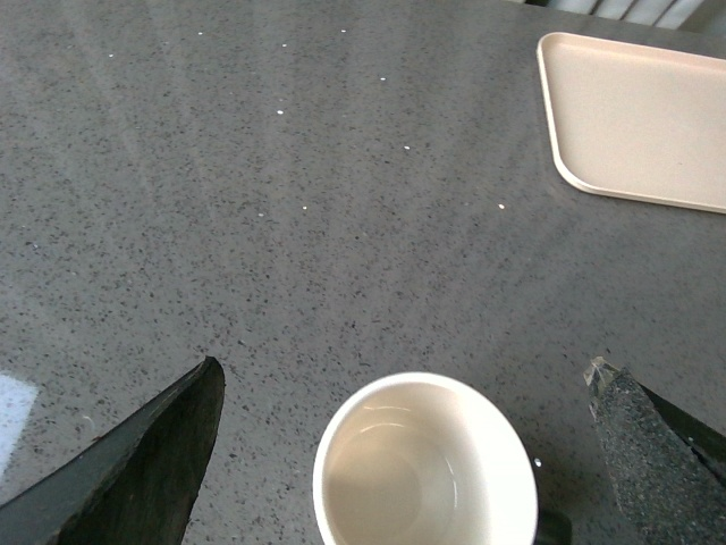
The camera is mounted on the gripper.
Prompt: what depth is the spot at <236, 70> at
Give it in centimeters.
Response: 41.6 centimeters

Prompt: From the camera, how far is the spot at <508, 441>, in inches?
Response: 8.0 inches

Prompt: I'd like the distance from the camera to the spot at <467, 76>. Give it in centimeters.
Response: 45.0 centimeters

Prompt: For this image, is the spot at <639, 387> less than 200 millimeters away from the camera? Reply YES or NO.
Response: YES

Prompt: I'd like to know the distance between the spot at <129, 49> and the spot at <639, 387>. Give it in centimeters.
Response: 48.5 centimeters

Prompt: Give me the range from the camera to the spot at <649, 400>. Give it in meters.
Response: 0.084 meters

